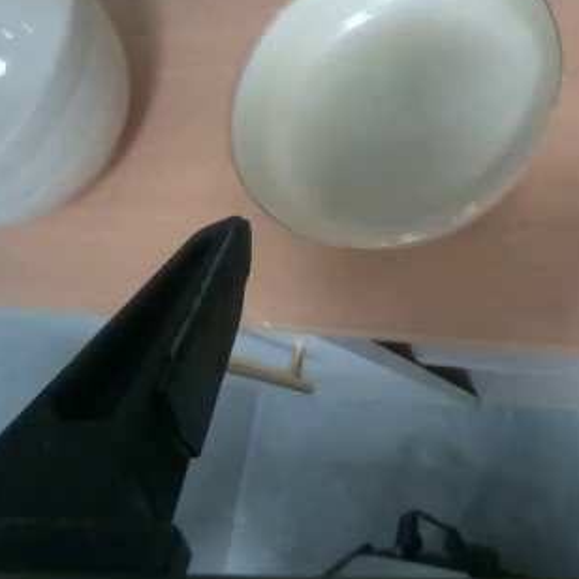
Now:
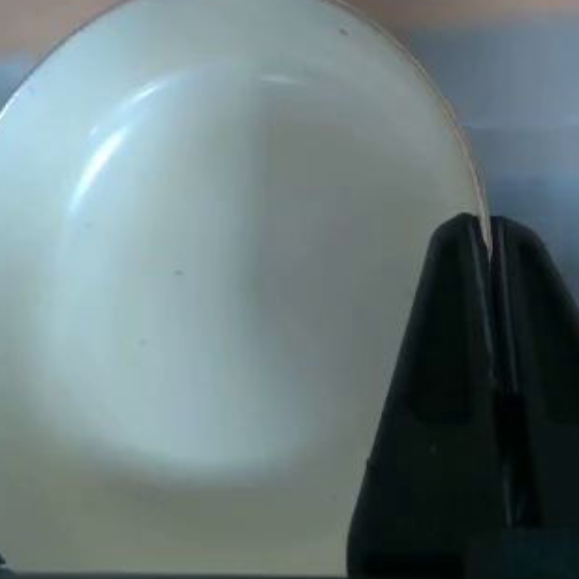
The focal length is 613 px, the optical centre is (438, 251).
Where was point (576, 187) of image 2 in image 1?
out of view
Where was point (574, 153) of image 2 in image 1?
out of view
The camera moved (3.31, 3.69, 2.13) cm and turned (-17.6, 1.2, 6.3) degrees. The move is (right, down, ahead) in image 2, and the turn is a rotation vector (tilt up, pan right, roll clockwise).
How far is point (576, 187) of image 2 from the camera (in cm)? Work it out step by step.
Match in image 1: out of view, so can't triangulate
Depth ≈ 91.1 cm
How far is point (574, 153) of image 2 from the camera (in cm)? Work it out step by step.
Match in image 1: out of view, so can't triangulate
Depth ≈ 79.7 cm
